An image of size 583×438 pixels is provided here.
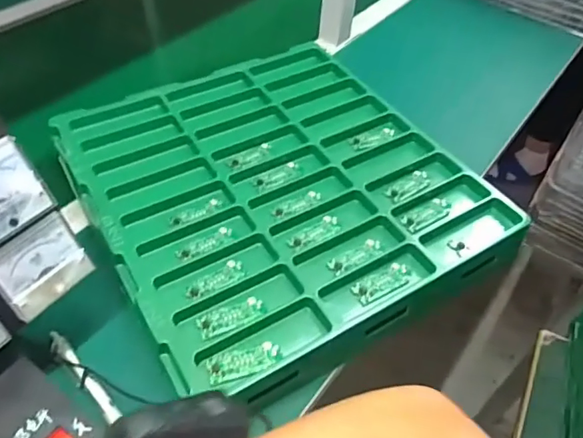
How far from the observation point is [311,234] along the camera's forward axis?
48.8cm

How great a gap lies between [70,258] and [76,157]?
18.6 centimetres

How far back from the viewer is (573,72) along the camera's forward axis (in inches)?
56.26

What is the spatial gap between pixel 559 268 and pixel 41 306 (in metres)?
1.33

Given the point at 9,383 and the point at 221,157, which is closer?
the point at 9,383

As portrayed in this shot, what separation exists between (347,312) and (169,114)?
325 millimetres

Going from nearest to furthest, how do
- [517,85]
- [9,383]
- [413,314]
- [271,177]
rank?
[9,383] → [413,314] → [271,177] → [517,85]

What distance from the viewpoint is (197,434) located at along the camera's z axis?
0.778 feet

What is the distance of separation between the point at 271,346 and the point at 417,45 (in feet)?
2.81

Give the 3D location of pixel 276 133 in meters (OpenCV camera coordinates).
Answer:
(-0.018, -0.100, 0.584)

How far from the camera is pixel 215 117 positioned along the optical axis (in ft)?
1.94

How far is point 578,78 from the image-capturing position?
1429 millimetres

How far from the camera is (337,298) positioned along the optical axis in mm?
440

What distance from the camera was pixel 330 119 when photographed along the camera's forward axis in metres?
0.60

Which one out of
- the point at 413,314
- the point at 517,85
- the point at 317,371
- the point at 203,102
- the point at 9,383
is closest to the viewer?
the point at 9,383

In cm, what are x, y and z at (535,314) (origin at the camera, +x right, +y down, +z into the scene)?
(66.8, 26.2, 136.1)

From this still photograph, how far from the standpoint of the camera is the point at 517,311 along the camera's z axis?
54.64 inches

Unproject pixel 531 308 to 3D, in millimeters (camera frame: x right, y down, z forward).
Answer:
(663, 246, 1373)

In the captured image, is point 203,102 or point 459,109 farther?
point 459,109

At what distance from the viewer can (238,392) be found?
372 millimetres

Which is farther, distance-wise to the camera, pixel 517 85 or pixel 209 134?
pixel 517 85

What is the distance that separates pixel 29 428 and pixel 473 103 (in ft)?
3.30

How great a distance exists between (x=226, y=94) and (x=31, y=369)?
0.39 m
